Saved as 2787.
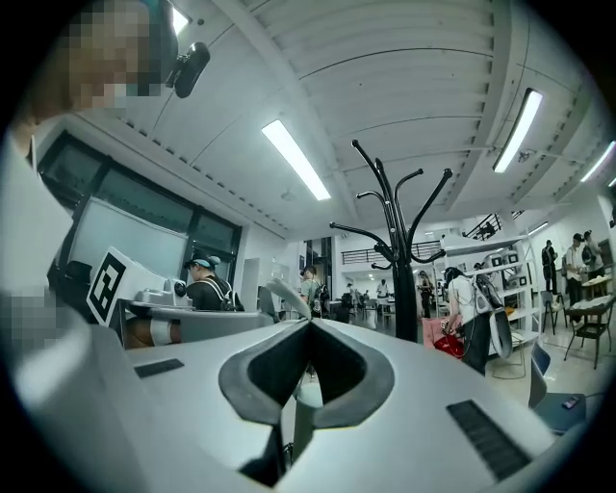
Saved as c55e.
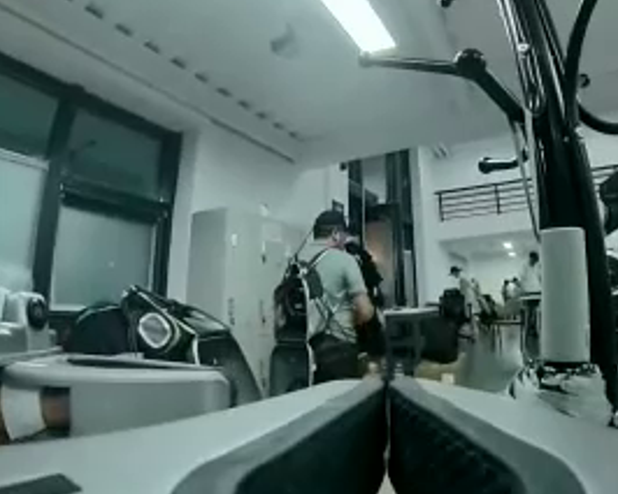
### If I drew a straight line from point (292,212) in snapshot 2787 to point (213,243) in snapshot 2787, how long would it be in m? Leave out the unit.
1.65

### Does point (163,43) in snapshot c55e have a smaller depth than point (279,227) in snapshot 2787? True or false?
true

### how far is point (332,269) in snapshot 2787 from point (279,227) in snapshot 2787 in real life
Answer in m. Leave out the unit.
2.43

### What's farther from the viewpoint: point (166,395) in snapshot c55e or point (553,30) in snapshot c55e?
point (553,30) in snapshot c55e

